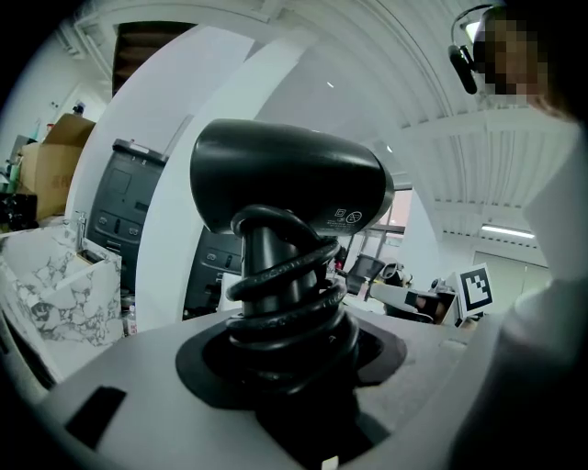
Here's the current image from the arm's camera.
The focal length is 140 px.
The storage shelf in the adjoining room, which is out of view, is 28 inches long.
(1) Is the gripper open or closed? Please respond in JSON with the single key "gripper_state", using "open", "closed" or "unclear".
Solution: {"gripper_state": "unclear"}
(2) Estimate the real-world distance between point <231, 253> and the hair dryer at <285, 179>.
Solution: My estimate is 0.902 m.
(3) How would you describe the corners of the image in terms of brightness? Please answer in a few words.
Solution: Dark, with heavy vignetting.
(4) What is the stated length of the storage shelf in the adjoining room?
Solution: The storage shelf is stated to be 28 inches long.
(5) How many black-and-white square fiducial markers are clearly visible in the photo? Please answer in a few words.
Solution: One marker.
